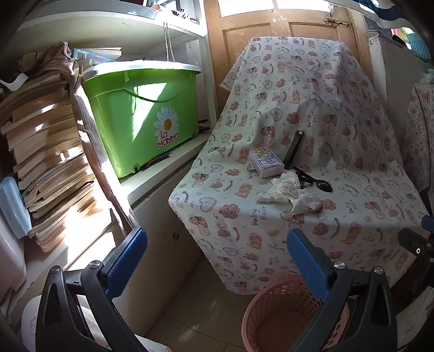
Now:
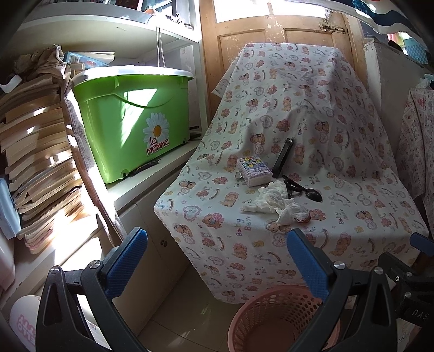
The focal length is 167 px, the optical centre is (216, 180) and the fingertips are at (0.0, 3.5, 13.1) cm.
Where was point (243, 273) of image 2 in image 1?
[256, 263]
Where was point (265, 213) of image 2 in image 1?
[280, 203]
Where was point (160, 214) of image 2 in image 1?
[175, 207]
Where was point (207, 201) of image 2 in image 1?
[221, 192]
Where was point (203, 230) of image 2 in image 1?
[219, 221]
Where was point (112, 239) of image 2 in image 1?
[126, 233]
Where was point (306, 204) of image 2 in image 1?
[318, 194]
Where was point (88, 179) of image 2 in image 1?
[101, 173]
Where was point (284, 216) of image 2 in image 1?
[298, 205]
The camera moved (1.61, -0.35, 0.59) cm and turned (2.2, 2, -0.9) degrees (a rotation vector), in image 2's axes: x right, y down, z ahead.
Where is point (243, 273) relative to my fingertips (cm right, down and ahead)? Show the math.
Match in image 1: (256, 263)
Lens distortion: too large to triangulate
Depth by eye ~ 31.2 cm
Right of the camera ~ 5.8 cm
Down from the camera ~ 19.6 cm
From the fingertips = (right, down, depth) - fingertips = (5.8, 19.6, 31.2) - (0.0, 3.5, 13.1) = (5.8, 16.1, 18.1) cm
Would closing now pinch that exact spot? no
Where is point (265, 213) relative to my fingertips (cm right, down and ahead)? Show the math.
Match in image 1: (280, 203)
Lens distortion: small
With the camera's turn undone = (280, 203) rotated by (-2.2, -2, 0.9) degrees = (273, 210)
Disparity in x = 273 - 265 = 8 px, too small to triangulate
Depth by eye ~ 25.5 cm
Right of the camera ~ 7.9 cm
Down from the camera ~ 5.3 cm
From the fingertips = (right, down, depth) - fingertips = (7.9, 5.3, 25.5) - (0.0, 3.5, 13.1) = (7.9, 1.8, 12.4) cm
Would closing now pinch that exact spot? no
